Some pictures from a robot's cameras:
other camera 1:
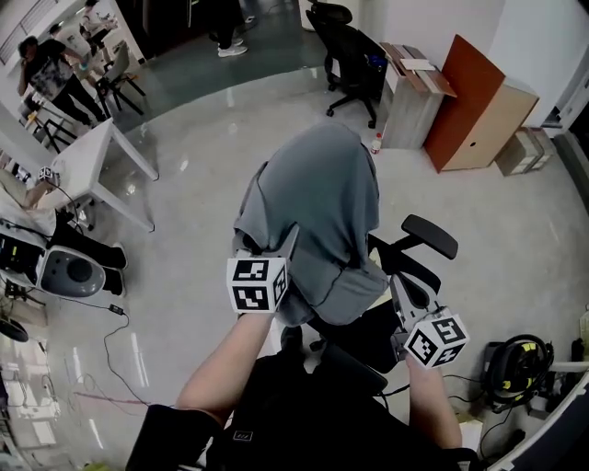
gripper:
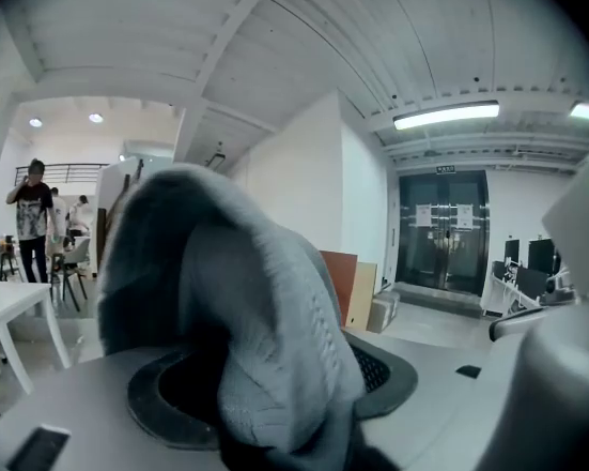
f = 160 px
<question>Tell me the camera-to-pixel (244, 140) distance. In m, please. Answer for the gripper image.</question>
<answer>Seen from the camera, pixel (244, 140) lies at a depth of 2.73 meters.</answer>
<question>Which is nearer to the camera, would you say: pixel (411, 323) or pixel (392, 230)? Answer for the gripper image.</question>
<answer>Pixel (411, 323) and pixel (392, 230) differ in depth, and the closer of them is pixel (411, 323).</answer>
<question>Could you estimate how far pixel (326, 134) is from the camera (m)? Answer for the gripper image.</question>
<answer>From where the picture was taken, pixel (326, 134) is about 1.68 meters away.</answer>
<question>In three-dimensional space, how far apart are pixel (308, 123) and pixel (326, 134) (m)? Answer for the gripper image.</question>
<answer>The straight-line distance between pixel (308, 123) and pixel (326, 134) is 0.40 meters.</answer>
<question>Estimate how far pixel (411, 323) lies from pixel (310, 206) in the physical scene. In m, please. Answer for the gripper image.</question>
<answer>Pixel (310, 206) and pixel (411, 323) sit about 2.29 meters from each other.</answer>
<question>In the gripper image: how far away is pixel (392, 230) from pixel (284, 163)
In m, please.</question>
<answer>A straight line from pixel (284, 163) to pixel (392, 230) would be 2.59 meters long.</answer>
